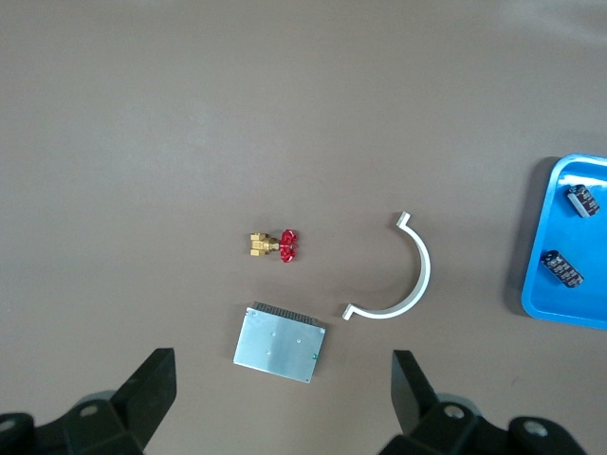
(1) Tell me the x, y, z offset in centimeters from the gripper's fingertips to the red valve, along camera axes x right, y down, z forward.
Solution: -1.8, -4.3, 40.3
